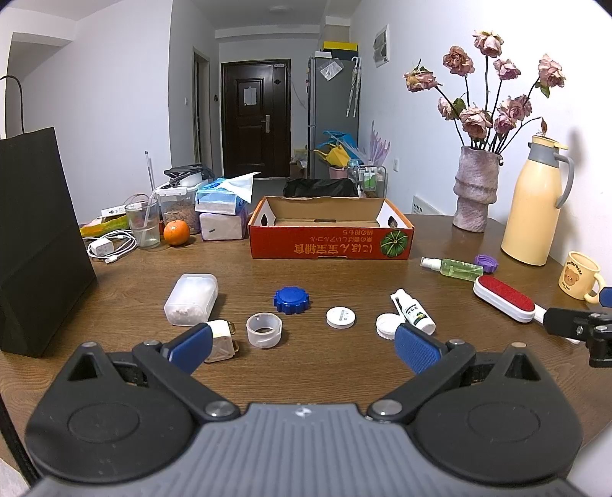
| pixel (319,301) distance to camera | 0.4 meters |
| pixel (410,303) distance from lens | 0.4 meters |
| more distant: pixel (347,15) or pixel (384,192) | pixel (347,15) |
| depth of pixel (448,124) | 1.2 meters |
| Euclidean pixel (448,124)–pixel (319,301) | 1.3 meters |
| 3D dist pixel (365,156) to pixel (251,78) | 2.8 meters |
